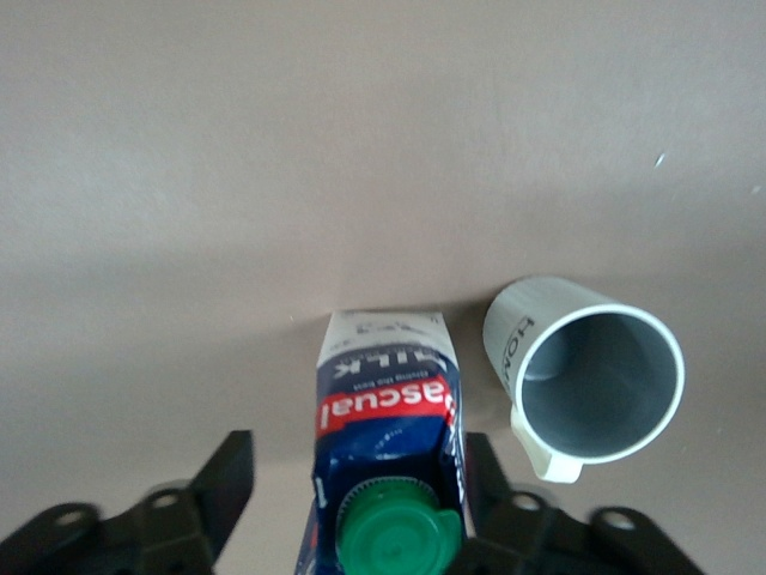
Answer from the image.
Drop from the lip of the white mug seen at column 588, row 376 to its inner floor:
9.4 cm
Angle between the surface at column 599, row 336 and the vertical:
10 degrees
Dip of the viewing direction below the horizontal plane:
79 degrees
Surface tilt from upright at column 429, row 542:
82 degrees
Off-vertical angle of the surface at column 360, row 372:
1 degree
